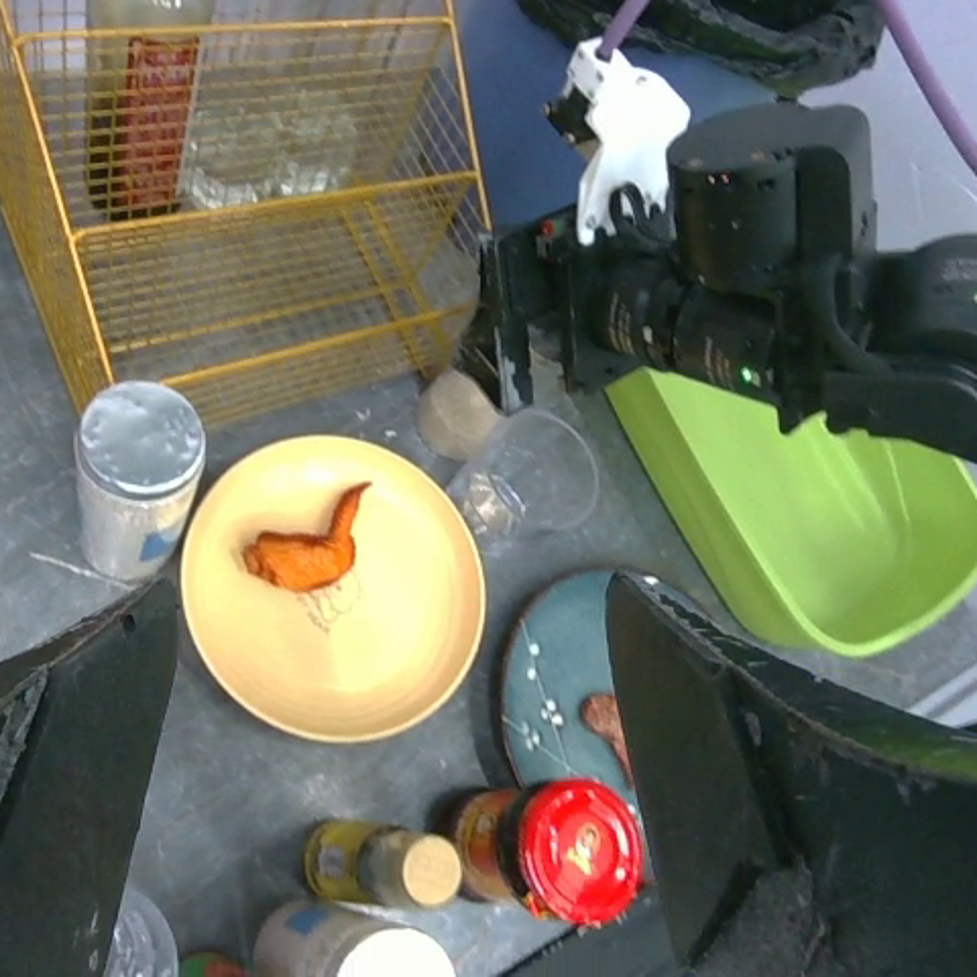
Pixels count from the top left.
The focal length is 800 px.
Comparing the jar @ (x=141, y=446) and the yellow plate @ (x=345, y=662), the object at the greater distance from the gripper's fingertips is the yellow plate.
On the horizontal axis of the image, the gripper is positioned relative to the chicken wing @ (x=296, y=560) on the right.
